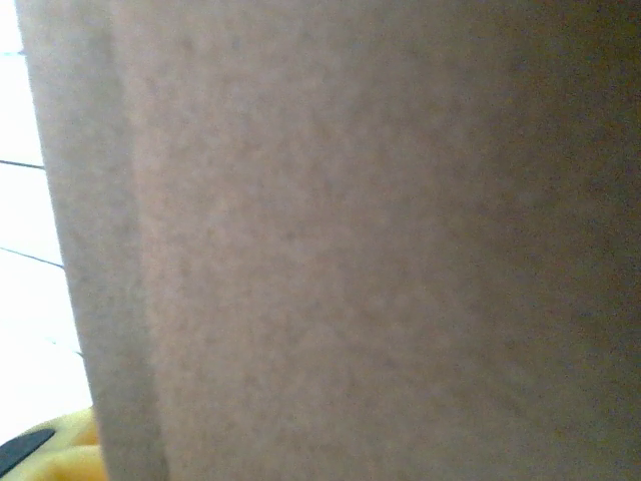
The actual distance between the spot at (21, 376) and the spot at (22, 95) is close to 356 millimeters.
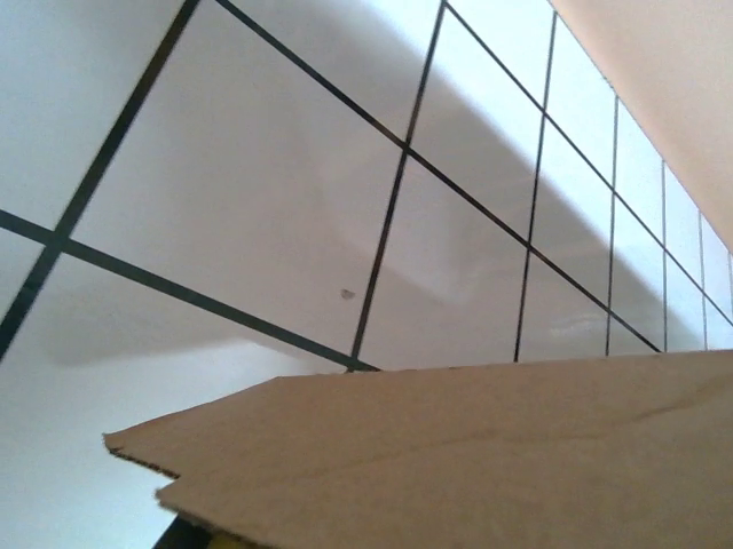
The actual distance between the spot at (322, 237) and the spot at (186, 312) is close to 57 millimeters.
